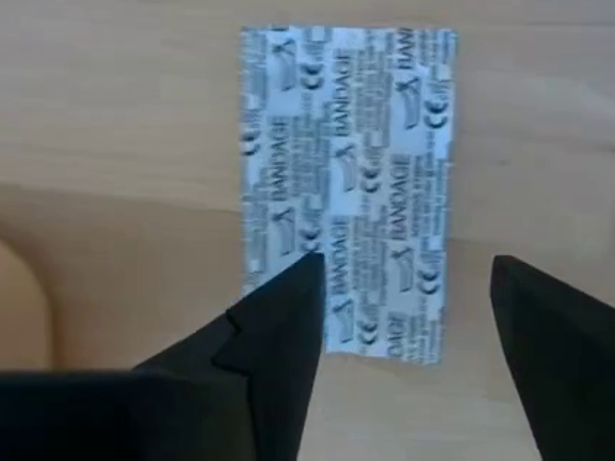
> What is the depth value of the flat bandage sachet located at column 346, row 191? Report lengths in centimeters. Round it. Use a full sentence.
In camera coordinates, the flat bandage sachet located at column 346, row 191 has a depth of 13 cm.
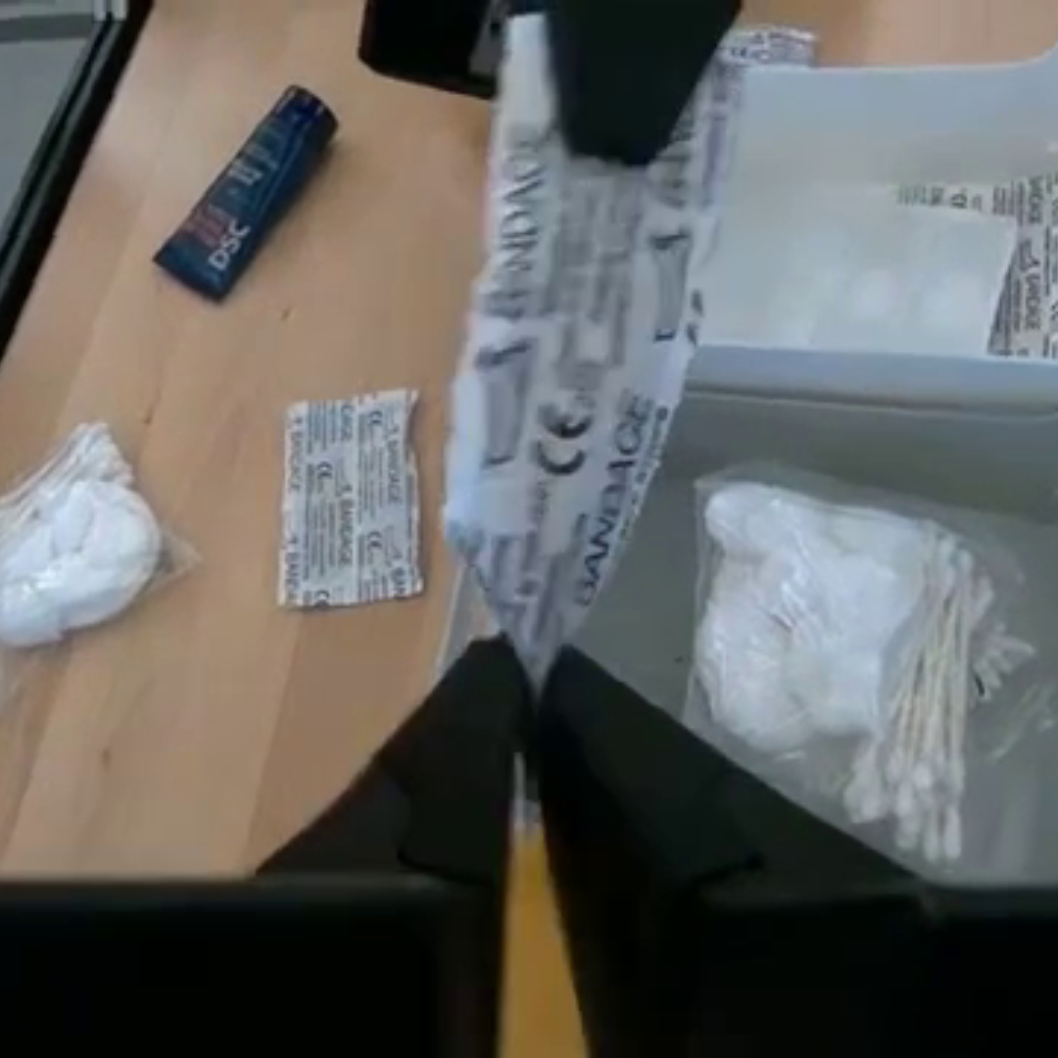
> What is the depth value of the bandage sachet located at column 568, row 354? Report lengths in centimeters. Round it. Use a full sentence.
In camera coordinates, the bandage sachet located at column 568, row 354 has a depth of 10 cm.
